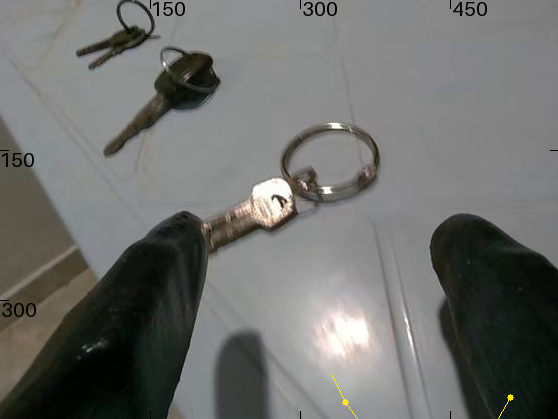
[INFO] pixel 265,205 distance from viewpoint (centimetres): 16.3
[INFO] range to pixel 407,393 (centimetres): 11.2
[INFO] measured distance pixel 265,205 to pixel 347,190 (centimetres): 3.4
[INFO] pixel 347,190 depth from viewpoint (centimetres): 16.0
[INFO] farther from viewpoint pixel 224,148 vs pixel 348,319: pixel 224,148
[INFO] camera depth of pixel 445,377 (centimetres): 11.2
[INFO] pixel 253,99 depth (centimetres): 21.0
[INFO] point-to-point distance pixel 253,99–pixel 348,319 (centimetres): 12.9
